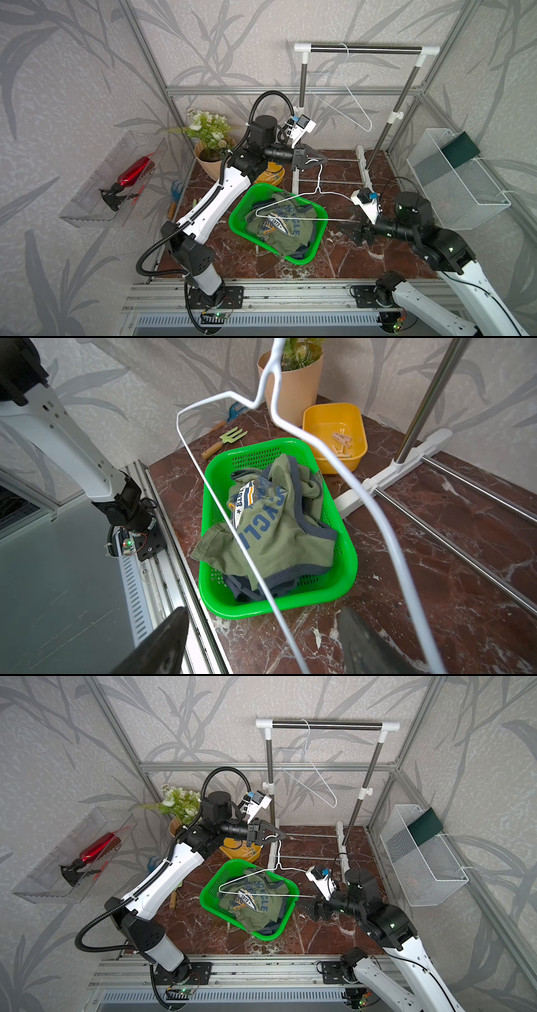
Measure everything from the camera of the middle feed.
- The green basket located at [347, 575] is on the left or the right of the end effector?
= right
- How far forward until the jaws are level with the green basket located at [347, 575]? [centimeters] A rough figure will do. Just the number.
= 16
